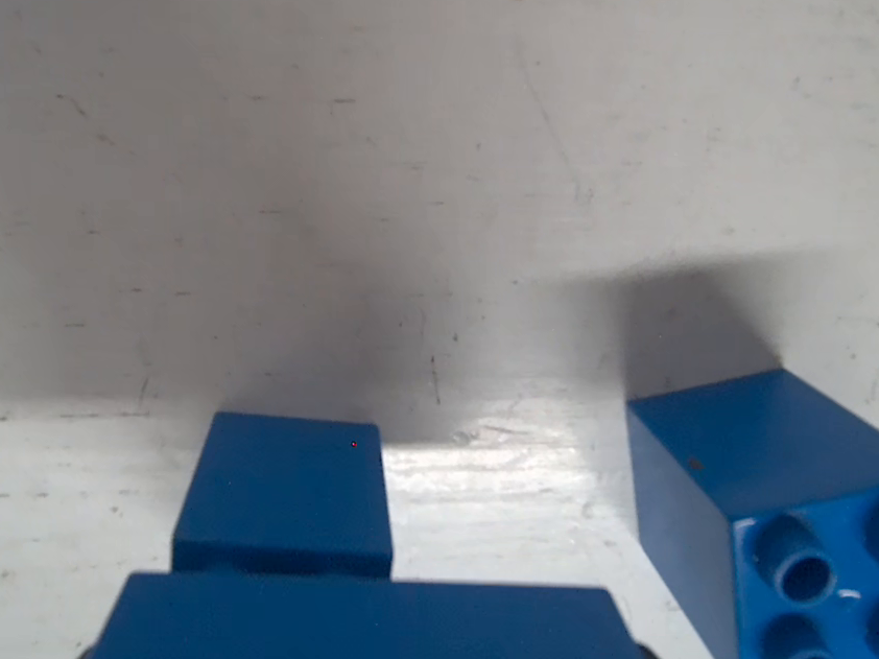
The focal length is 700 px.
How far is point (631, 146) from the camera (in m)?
0.122
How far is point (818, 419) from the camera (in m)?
0.117
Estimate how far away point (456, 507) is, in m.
0.141
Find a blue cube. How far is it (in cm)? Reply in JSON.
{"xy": [285, 495], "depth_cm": 10.9}
